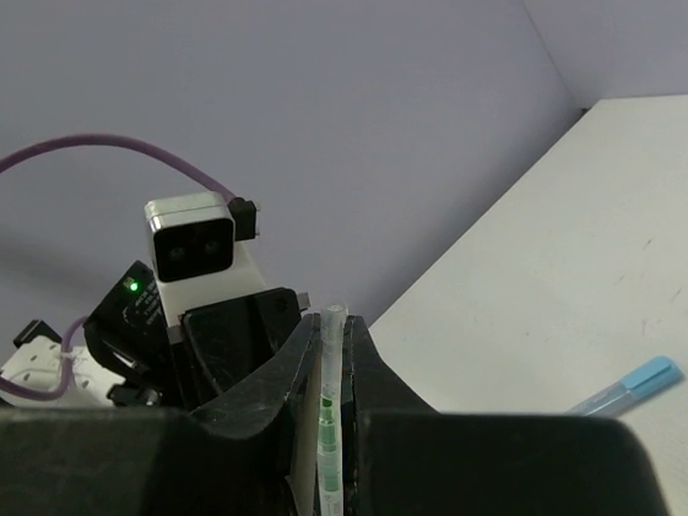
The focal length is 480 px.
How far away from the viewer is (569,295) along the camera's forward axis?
1.820 ft

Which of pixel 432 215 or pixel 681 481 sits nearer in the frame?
pixel 681 481

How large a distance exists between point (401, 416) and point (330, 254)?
2.484 feet

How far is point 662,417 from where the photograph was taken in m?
0.391

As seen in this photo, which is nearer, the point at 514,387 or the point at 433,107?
the point at 514,387

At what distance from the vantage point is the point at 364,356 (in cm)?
10.6

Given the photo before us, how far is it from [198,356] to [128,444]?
0.213 meters

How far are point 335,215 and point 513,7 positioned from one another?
0.455m

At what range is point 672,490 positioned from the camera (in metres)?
0.350

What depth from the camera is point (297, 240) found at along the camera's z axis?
2.516 ft

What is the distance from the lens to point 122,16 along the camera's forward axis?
62.2 cm

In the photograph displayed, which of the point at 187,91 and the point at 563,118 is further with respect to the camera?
the point at 563,118

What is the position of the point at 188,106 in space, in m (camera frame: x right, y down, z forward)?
(-0.216, -0.210, 0.672)

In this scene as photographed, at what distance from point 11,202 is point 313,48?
46.0 centimetres

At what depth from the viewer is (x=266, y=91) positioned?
70.0cm

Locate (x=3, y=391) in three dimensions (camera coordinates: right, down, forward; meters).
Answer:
(-0.317, 0.125, 0.447)

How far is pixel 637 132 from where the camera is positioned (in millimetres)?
688

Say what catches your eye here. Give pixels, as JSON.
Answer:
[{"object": "pen", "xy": [332, 392]}]
